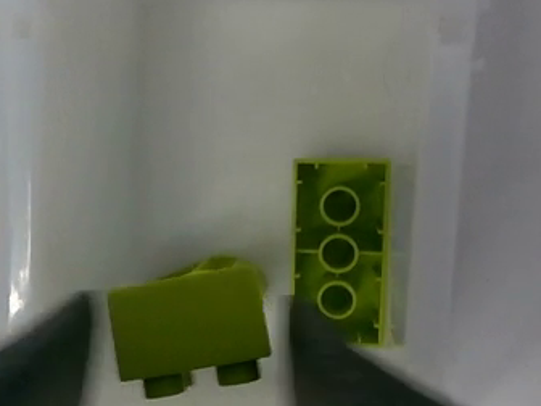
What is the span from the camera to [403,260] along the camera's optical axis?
0.554 feet

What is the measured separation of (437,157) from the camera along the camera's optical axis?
15.6cm

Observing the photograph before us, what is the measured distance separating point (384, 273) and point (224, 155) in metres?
0.074

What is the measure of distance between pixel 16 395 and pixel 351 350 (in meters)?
0.054

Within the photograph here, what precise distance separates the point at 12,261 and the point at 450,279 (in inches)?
4.50

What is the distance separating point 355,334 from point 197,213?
74 mm

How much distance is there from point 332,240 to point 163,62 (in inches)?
3.64

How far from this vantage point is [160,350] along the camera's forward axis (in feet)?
0.415

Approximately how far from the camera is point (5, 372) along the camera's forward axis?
0.299 ft

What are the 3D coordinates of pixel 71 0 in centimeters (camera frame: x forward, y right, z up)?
(17.6, -5.6, 5.7)

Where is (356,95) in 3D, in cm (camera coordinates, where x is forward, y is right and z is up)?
(23.0, 3.0, 3.8)

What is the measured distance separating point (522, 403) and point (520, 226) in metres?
0.065

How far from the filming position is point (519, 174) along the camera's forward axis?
22.8 cm

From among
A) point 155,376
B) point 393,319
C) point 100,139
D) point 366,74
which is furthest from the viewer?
point 366,74

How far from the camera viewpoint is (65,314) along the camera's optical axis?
124 millimetres

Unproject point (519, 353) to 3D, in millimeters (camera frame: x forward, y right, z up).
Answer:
(233, 89, -54)

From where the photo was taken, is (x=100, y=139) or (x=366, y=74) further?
(x=366, y=74)

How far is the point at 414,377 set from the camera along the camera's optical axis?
0.541 ft

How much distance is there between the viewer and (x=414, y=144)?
162 millimetres

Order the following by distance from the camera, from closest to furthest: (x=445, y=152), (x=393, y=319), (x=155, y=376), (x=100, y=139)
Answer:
(x=155, y=376) → (x=445, y=152) → (x=393, y=319) → (x=100, y=139)

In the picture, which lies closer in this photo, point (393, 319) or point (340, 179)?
point (393, 319)

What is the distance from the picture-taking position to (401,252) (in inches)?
6.72

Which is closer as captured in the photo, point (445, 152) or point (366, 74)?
point (445, 152)
